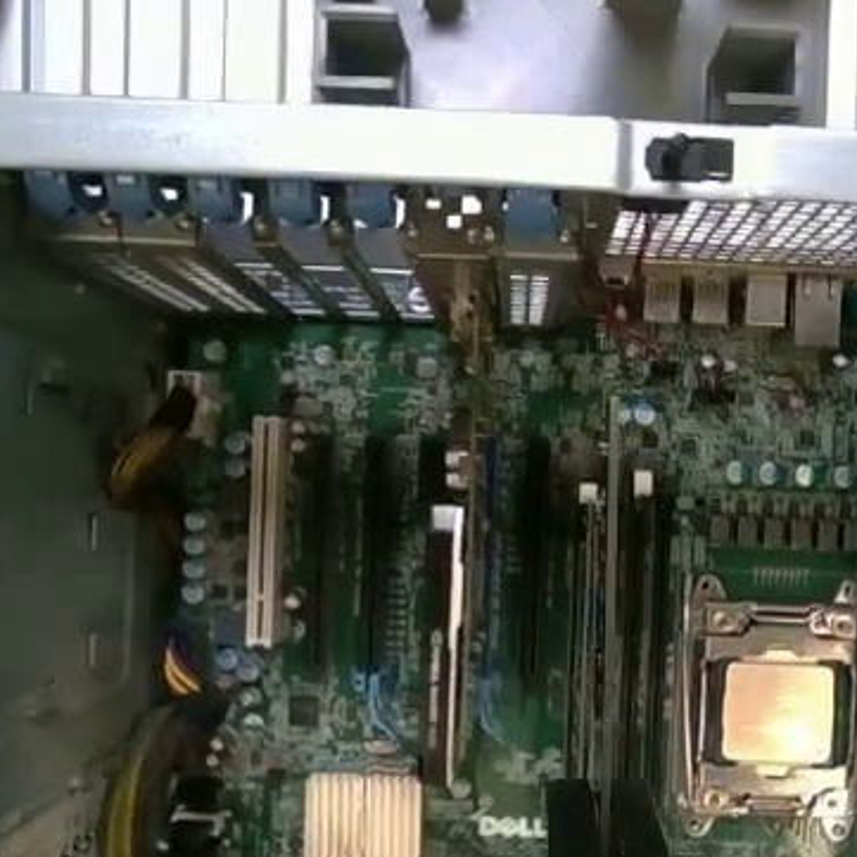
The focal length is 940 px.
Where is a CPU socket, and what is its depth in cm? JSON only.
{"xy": [775, 680], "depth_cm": 35.8}
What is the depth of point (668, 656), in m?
0.363
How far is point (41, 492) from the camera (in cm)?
26.9
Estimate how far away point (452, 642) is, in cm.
29.2
